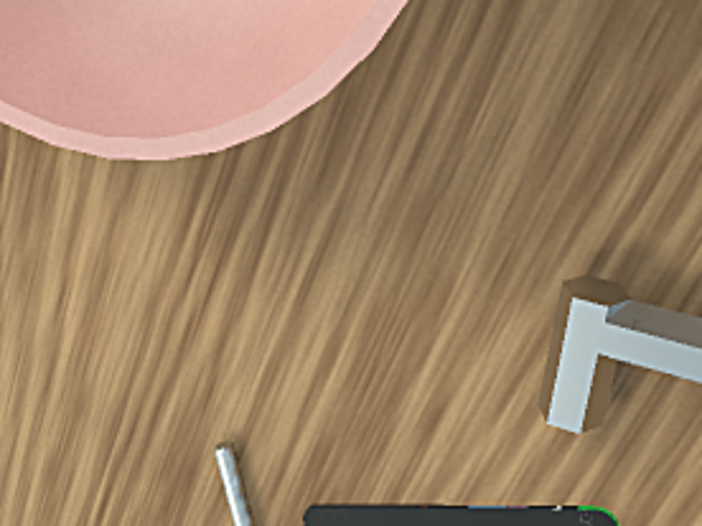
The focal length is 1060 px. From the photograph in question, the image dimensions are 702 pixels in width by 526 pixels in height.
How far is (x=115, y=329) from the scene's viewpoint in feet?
0.611

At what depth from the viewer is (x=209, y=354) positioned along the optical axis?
7.07 inches

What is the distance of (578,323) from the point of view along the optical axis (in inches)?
5.56

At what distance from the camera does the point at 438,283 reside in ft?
0.515

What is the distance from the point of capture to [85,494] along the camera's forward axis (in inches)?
8.07
